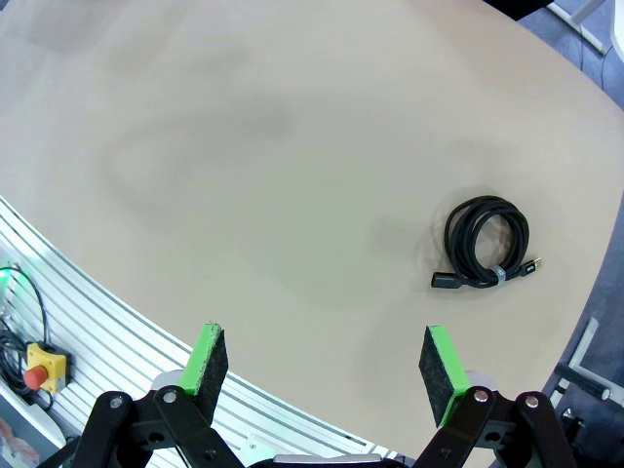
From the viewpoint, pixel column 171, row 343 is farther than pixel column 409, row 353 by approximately 15.2 cm.
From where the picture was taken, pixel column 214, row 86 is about 39.0 cm away.
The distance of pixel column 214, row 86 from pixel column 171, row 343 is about 40.0 cm.
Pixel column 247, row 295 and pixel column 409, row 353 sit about 19.6 cm from each other.
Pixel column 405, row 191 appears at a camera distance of 38.2 cm.
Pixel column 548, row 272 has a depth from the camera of 37.6 cm.
